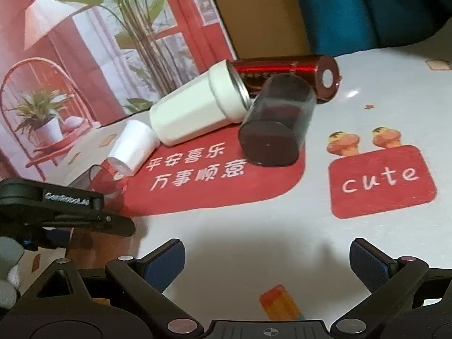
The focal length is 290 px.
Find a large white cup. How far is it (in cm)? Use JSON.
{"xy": [213, 100], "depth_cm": 35.2}
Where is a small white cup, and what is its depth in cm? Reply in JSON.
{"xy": [137, 142], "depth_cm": 38.0}
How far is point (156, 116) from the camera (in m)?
0.372
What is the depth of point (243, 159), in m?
0.333
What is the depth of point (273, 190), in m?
0.278
